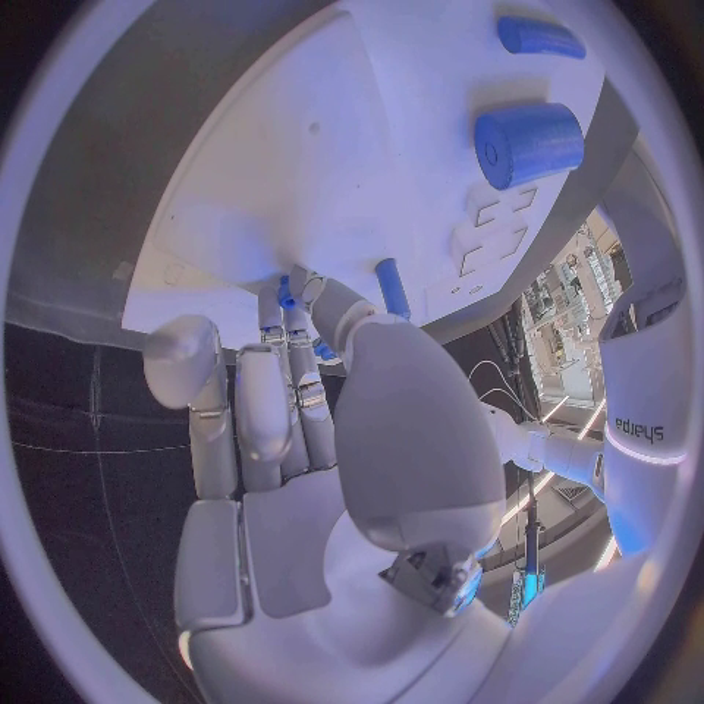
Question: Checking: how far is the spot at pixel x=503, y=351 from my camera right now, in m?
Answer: 0.644 m

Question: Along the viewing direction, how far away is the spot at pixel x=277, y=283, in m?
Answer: 0.134 m

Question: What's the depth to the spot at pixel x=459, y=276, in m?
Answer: 0.169 m

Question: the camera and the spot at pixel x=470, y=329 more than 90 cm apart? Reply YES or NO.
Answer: NO

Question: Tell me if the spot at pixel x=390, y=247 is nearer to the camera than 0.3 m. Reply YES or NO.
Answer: YES

